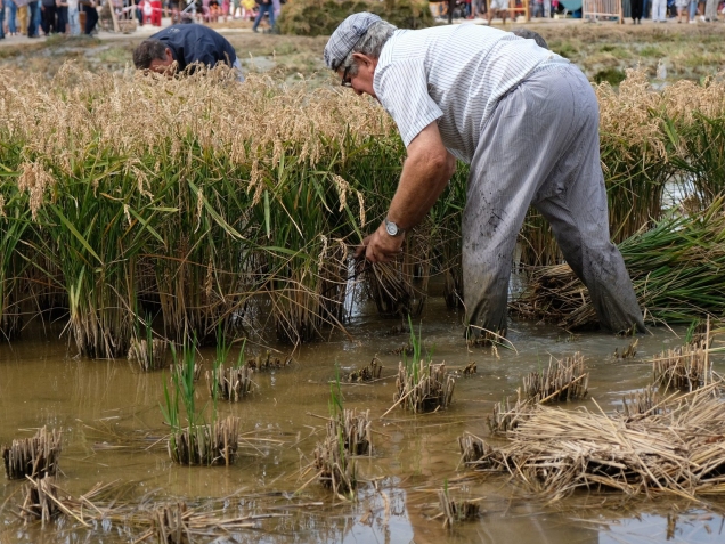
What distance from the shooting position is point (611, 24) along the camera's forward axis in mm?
28636

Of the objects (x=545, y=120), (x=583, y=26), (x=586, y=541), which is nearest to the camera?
(x=586, y=541)

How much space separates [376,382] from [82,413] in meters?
1.33

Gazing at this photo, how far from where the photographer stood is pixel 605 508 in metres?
3.70

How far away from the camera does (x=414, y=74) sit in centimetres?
516

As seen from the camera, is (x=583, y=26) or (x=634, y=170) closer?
(x=634, y=170)

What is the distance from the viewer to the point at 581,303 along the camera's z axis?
611 cm

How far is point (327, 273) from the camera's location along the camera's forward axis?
601 cm

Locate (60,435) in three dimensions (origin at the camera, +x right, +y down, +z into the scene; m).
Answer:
(-1.14, 0.62, 4.28)

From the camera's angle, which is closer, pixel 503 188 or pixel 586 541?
pixel 586 541

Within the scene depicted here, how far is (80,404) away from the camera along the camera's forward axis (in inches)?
201

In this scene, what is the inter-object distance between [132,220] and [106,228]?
0.13 metres

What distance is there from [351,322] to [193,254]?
110cm

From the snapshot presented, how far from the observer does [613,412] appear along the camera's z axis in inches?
183

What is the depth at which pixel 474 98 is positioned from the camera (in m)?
5.35

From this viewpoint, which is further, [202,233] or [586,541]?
[202,233]

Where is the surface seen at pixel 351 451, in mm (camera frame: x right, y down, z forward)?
(-40, 661, 4214)

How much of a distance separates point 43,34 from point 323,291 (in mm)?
23455

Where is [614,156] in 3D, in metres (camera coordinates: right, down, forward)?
(1.53, -0.70, 6.94)

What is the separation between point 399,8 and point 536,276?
20156 millimetres

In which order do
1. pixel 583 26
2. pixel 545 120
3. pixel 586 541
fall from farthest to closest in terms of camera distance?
pixel 583 26 → pixel 545 120 → pixel 586 541

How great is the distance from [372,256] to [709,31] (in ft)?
72.9

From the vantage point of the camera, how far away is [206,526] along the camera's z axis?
3.59 metres
